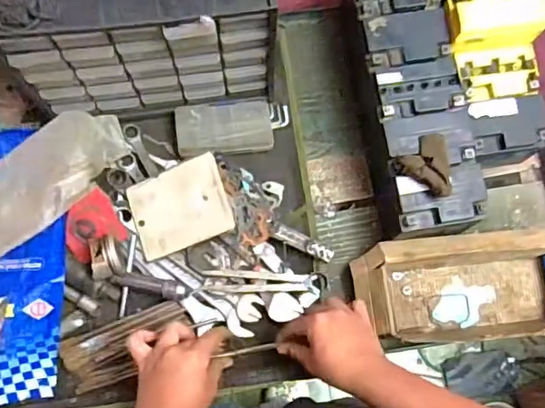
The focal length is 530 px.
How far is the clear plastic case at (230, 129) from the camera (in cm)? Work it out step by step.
Edge pixels: (175, 133), (272, 124)
True size ~ 13.2 cm
Apparent size = sqrt((272 - 175)**2 + (133 - 124)**2) = 97 px
Distance from the camera = focal length * true size / apparent size = 530 * 13.2 / 97 = 72.1 cm
